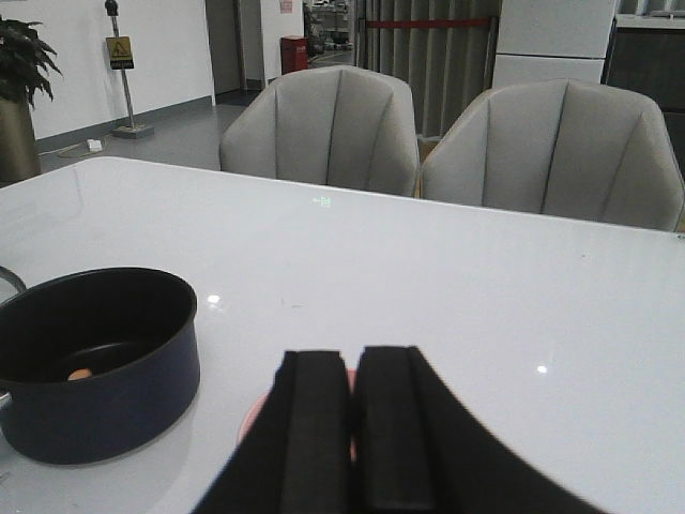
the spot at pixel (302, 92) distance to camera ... 1248 mm
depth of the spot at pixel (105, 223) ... 830 mm
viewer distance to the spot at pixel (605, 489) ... 387 mm
